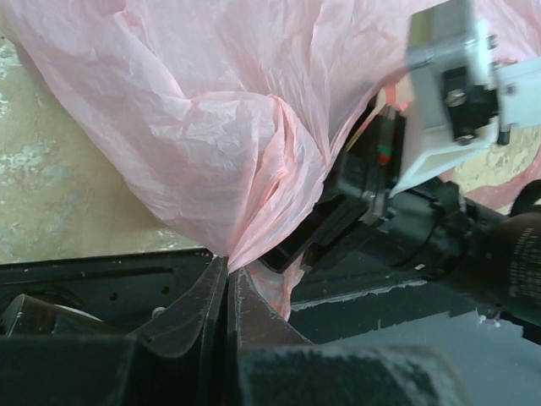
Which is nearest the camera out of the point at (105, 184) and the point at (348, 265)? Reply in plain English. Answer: That's the point at (105, 184).
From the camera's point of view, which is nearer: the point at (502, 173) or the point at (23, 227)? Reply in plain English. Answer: Going with the point at (23, 227).
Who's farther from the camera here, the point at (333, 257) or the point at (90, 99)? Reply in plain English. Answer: The point at (333, 257), it's more distant.
